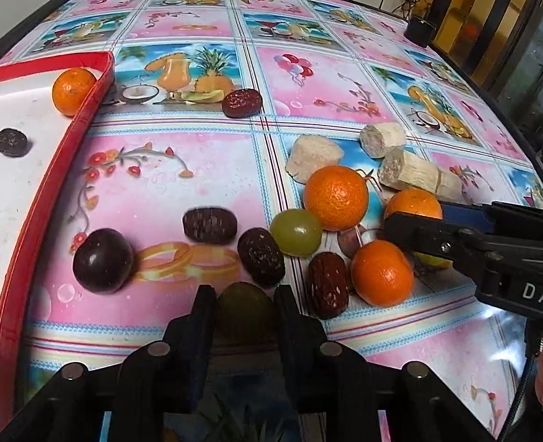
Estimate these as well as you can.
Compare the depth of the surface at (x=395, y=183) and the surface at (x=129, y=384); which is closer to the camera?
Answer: surface at (x=129, y=384)
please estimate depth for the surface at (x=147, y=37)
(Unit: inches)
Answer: 10.0
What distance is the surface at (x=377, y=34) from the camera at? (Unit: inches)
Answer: 16.9
